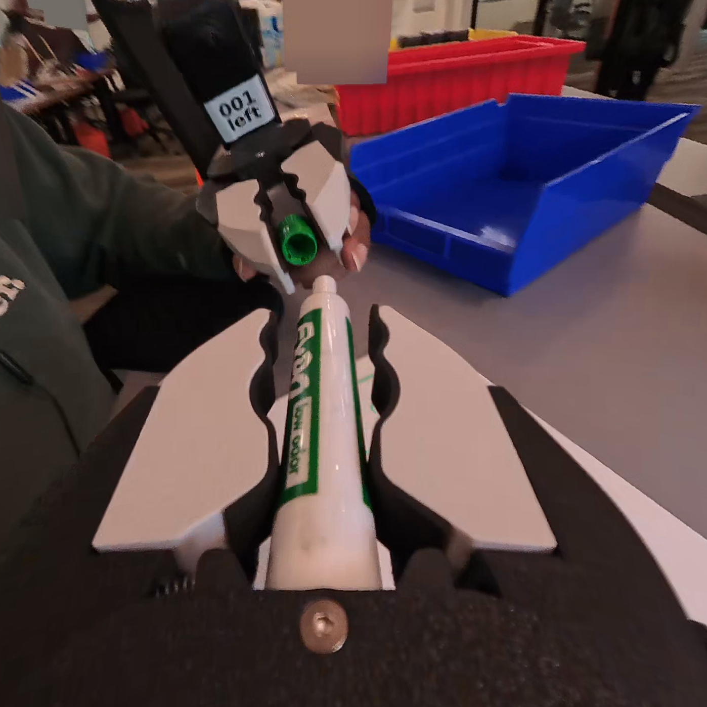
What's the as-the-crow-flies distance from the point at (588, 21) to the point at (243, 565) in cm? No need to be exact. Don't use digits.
six hundred ninety-two centimetres

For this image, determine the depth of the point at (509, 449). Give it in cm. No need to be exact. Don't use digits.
eight centimetres

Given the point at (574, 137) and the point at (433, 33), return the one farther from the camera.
the point at (433, 33)

